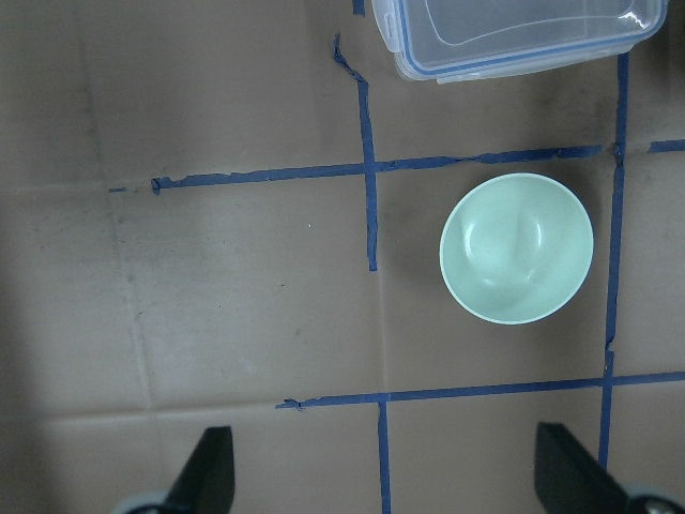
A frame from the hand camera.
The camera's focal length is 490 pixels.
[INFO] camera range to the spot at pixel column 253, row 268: 49.1 centimeters
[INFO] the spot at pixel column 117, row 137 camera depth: 46.3 centimeters
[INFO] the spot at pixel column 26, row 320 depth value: 50.3 centimeters
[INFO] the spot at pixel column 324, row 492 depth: 54.7 centimeters
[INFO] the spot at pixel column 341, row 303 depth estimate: 50.0 centimeters
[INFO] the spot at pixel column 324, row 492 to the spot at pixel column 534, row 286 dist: 31.8 centimeters
